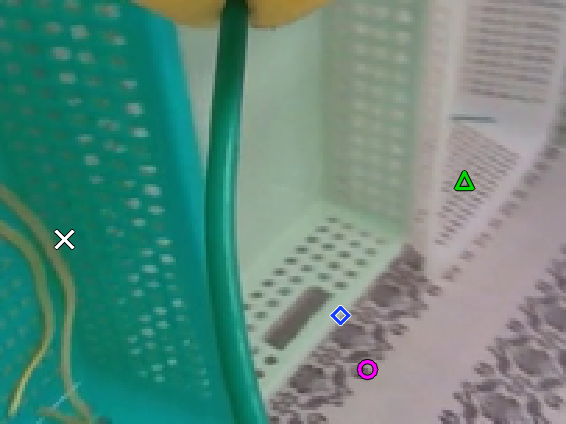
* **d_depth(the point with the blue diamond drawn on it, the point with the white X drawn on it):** 18.3 cm
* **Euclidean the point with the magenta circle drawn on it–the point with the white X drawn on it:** 30.1 cm
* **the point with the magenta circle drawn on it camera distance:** 61.8 cm
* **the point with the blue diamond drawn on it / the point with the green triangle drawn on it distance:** 24.0 cm
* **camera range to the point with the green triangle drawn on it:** 75.9 cm
